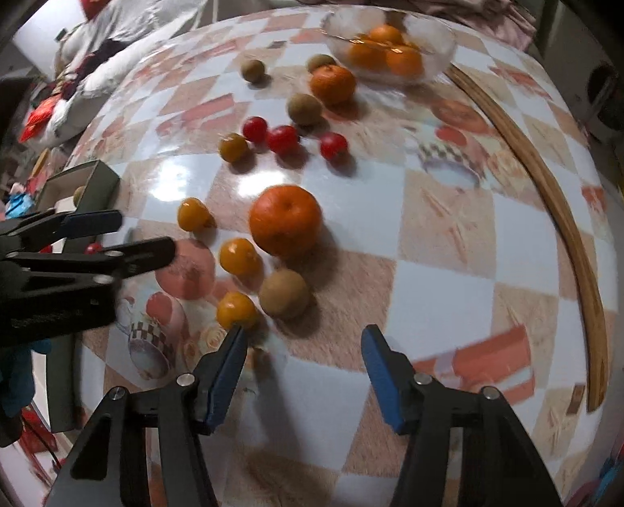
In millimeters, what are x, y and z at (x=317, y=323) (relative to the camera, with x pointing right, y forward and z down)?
(3, 129, 38)

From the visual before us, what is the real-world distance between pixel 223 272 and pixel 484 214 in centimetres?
17.2

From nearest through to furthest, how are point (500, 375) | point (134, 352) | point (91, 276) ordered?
point (91, 276), point (500, 375), point (134, 352)

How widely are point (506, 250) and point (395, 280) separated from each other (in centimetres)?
8.2

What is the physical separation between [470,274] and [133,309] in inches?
9.08

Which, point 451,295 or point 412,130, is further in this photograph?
point 412,130

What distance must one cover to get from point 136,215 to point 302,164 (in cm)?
14.8

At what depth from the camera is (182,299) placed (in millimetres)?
145

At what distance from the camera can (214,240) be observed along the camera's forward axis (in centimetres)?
15.4

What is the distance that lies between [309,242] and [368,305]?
0.150ft

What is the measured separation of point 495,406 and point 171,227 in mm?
207

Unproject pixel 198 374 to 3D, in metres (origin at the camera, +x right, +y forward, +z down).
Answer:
(-0.040, 0.073, 0.042)

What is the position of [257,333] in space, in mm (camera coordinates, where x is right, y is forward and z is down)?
(-31, 132, 45)

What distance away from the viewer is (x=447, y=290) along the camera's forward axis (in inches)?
4.89

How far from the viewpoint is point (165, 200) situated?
6.79 inches

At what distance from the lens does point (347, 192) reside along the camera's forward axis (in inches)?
5.92

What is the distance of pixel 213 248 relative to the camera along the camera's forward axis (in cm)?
15.2

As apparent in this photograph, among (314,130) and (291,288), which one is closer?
(291,288)

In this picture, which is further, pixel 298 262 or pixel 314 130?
pixel 314 130

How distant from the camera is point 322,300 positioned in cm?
13.3

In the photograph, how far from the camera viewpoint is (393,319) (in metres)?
0.124

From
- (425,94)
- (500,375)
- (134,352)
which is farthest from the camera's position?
(425,94)

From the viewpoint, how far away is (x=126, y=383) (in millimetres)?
132
